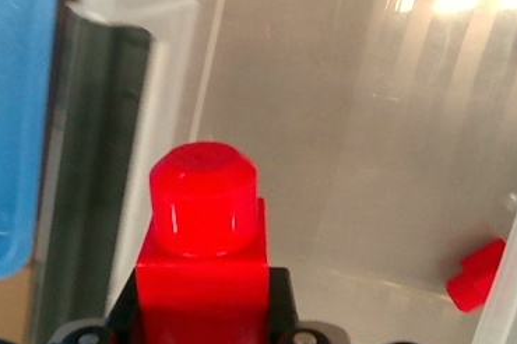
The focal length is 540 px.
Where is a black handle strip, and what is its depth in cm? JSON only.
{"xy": [85, 195], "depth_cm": 23.6}
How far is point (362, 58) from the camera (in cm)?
38.6
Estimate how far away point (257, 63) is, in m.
0.391
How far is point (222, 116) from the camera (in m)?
0.402
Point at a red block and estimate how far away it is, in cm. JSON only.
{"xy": [200, 262], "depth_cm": 12.7}
